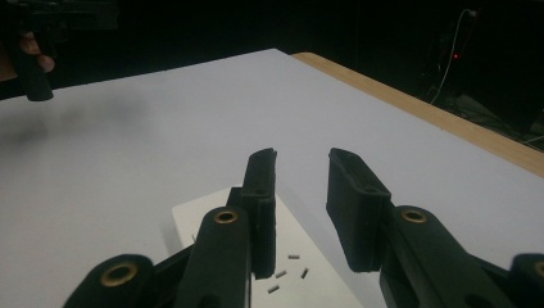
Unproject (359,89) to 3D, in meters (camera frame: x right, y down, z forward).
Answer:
(0.166, -0.122, 0.525)

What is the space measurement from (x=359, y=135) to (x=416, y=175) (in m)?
0.088

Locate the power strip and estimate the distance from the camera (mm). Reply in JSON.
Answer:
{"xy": [302, 270], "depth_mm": 188}

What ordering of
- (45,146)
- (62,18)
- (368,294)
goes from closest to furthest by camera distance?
1. (368,294)
2. (62,18)
3. (45,146)

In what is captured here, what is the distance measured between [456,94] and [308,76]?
6.879 ft

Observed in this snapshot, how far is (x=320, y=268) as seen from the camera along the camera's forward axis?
0.189m

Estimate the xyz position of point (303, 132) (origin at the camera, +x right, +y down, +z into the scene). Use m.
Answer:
(0.042, -0.028, 0.369)

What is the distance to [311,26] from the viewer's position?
128.2 centimetres

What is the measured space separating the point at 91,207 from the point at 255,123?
213 mm

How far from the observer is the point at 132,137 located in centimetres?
34.5

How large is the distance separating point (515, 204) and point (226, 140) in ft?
1.038

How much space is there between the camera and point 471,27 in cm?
183.9

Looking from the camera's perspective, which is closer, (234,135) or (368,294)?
(368,294)

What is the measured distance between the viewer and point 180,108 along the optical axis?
0.408 m

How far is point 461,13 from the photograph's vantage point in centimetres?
177.5

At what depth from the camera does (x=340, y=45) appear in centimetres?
150.4

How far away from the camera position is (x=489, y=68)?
6.105 ft

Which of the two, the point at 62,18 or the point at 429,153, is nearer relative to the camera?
the point at 62,18
